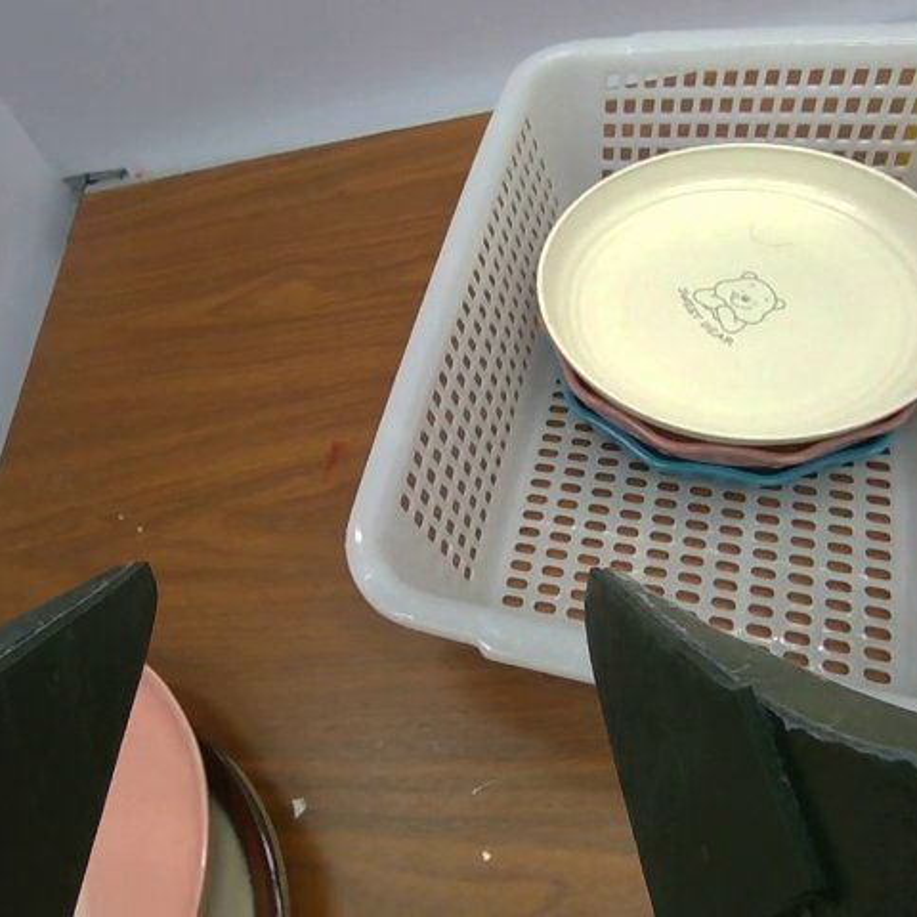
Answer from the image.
Question: Which way should a virtual pan shift the view, left or right, so that the pink plate at 148,868 drifts toward the edge?
[A] left [B] right
Answer: [B] right

Question: Moving sideways, through which edge could the pink plate at 148,868 leave the frame after the shorter trip: left or right?
[A] left [B] right
Answer: [A] left

